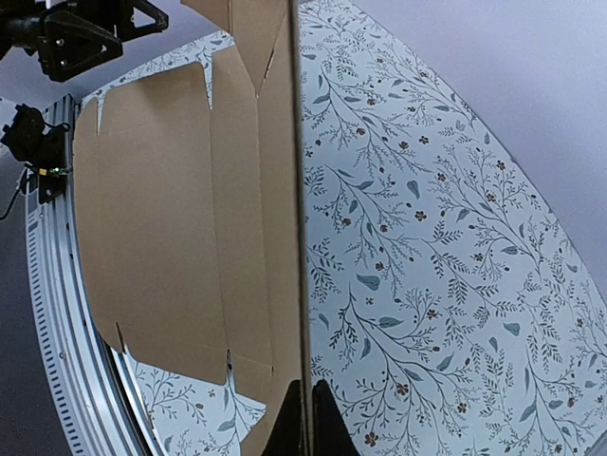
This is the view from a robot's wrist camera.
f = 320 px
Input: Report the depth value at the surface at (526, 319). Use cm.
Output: 38.3 centimetres from the camera.
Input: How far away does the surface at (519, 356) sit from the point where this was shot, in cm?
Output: The camera is 36.5 centimetres from the surface at (519, 356).
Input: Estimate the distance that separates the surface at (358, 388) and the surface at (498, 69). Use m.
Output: About 0.528 metres.
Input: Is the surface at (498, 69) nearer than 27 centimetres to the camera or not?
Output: No
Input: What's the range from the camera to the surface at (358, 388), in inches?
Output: Roughly 14.5 inches from the viewpoint.
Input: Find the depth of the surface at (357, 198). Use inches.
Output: That's 18.4 inches.
